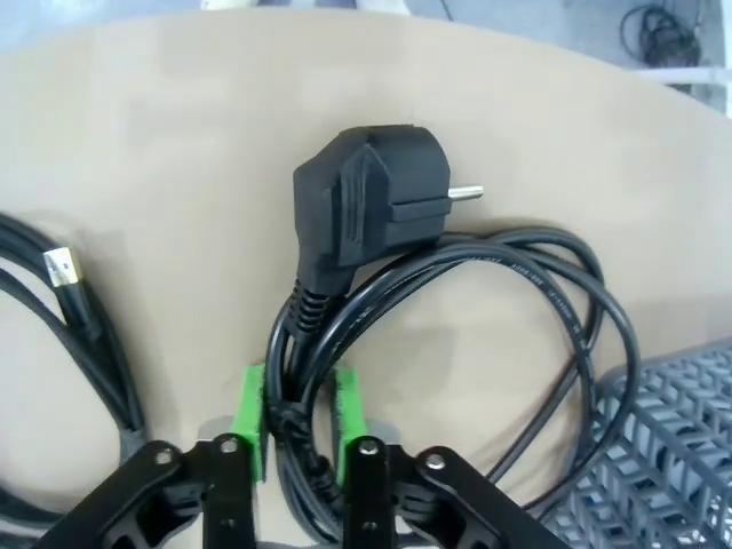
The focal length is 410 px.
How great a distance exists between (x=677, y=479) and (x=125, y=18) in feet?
0.861

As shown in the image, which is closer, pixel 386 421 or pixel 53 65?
pixel 53 65

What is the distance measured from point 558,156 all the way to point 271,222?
0.107 meters

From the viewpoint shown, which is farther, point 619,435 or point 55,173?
point 619,435

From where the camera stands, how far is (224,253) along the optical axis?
132 millimetres

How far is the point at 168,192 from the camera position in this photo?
0.122 meters

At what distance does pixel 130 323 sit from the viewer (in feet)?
0.439

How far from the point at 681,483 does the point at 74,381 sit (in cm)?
24.6

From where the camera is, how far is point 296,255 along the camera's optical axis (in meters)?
0.137

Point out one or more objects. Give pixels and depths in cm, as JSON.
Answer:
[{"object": "gold connector", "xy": [64, 269], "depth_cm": 11.1}, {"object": "black plug", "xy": [366, 211], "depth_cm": 10.5}]

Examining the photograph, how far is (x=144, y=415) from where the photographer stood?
14.7cm

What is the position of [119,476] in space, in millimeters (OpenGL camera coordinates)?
(-57, -44, -78)

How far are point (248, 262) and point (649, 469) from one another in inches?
7.19

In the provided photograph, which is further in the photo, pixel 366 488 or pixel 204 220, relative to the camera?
pixel 204 220

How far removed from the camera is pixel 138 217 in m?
0.123

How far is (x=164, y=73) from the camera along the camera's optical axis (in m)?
0.109

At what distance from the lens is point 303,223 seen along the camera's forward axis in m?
0.112

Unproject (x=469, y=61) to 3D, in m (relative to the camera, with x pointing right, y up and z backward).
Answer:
(0.035, 0.076, -0.124)
